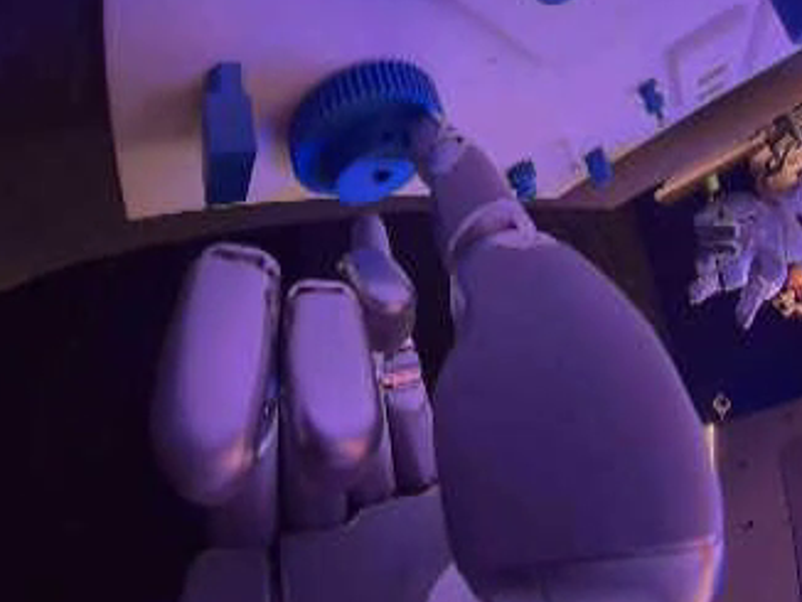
If the small blue block at (x=230, y=138) and the round blue gear at (x=353, y=133) swapped places, would the small blue block at (x=230, y=138) end up farther from the camera than it is now?
A. yes
B. no
Answer: A. yes
Suppose the picture is spun 180°: on which side of the small blue block at (x=230, y=138) does the round blue gear at (x=353, y=133) land, right or left?
A. left
B. right
Answer: A. left
If a gripper meant to grasp the leftmost of the round blue gear at (x=353, y=133) or the small blue block at (x=230, y=138) in the image slipped onto the other one, which did it end up grasping?
A. the round blue gear
B. the small blue block
Answer: A. the round blue gear
Sorting objects by depth in ascending order, with depth measured from the camera, which comes first, the small blue block at (x=230, y=138) or the round blue gear at (x=353, y=133)?
A. the small blue block
B. the round blue gear
Answer: A. the small blue block
